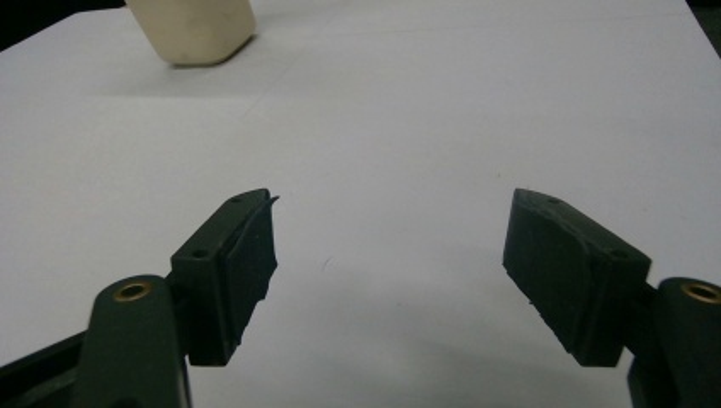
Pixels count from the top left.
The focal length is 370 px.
### Say how far the point at (128, 58) is from the point at (374, 58). (Unit: cm)
29.3 cm

### Say the depth of the point at (123, 259). (Unit: cm)
18.3 cm

### Please estimate how far the point at (288, 101) lies from the point at (123, 259). (Unit: cm)
14.6 cm

### Work out how far the point at (126, 238) is from the camera's viewpoint. (Unit: cm)
19.4 cm

### Distance of the point at (374, 58) from the lens in cm?
28.6 cm

### distance camera the point at (152, 145)
(Unit: cm)
25.7 cm

### Depth-wise, the point at (128, 58) or the point at (599, 138): which comes first?
the point at (599, 138)

